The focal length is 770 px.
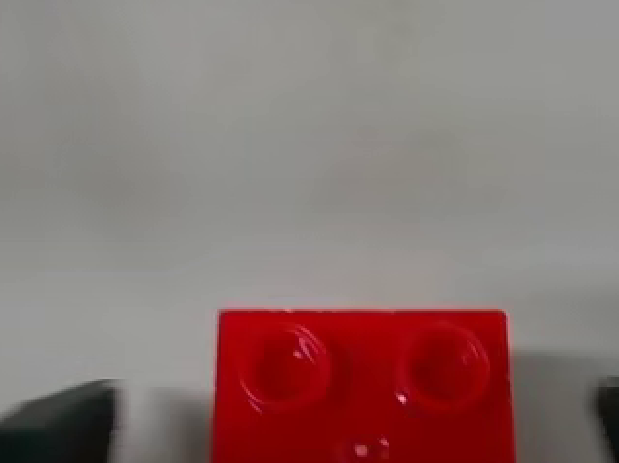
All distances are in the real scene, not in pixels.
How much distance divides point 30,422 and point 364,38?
0.090 m

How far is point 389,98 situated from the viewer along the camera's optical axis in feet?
0.436

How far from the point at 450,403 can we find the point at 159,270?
54 mm

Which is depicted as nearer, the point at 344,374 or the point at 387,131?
the point at 344,374

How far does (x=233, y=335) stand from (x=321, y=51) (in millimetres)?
65

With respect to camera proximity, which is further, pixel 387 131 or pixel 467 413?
pixel 387 131

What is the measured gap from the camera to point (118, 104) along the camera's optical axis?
0.134 m

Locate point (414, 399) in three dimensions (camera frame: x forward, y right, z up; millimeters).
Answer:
(84, 12, -19)

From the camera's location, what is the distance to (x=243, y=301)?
0.116 metres

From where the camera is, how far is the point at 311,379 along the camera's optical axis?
87mm

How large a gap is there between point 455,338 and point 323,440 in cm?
1.9

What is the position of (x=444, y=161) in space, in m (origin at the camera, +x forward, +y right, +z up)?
(0.127, 0.022, 0.011)

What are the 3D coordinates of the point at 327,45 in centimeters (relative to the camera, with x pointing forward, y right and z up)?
(13.8, 0.3, 3.2)

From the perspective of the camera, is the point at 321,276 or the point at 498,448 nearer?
the point at 498,448

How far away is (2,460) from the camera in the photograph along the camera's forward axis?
0.069 m

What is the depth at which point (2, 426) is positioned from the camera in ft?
0.244

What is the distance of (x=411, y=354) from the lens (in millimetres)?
87

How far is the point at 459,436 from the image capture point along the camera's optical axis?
0.273ft

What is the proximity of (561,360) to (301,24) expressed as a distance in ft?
0.239

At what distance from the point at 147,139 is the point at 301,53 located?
0.100ft

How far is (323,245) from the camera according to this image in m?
0.121
